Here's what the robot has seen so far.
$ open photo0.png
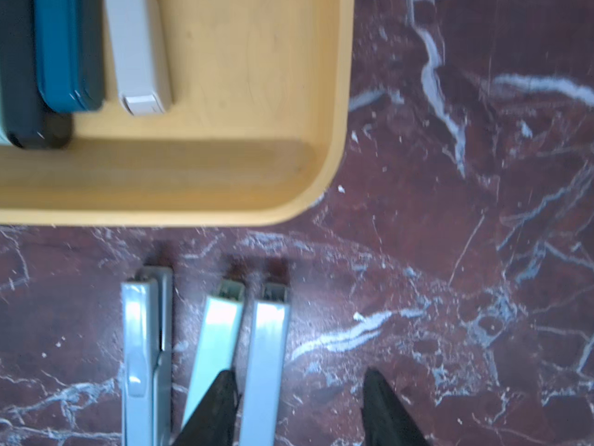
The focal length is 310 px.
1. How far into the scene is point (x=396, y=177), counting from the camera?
9.9 inches.
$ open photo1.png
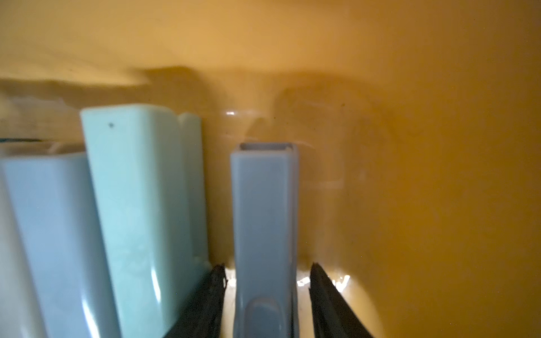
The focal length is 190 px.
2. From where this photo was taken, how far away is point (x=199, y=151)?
3.4 inches.
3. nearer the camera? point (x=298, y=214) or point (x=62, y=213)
Point (x=62, y=213).
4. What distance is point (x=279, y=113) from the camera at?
3.4 inches.
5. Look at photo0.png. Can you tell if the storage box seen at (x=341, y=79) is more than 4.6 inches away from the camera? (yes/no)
Yes.
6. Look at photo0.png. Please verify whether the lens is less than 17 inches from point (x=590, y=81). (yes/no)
Yes.
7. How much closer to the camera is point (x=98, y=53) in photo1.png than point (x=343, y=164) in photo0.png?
6.7 inches.
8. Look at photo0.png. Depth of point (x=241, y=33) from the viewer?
9.2 inches.
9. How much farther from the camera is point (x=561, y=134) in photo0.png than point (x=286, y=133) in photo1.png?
6.3 inches.
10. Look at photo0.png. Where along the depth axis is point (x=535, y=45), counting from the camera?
9.5 inches.
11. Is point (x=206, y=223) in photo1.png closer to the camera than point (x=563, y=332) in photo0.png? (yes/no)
Yes.
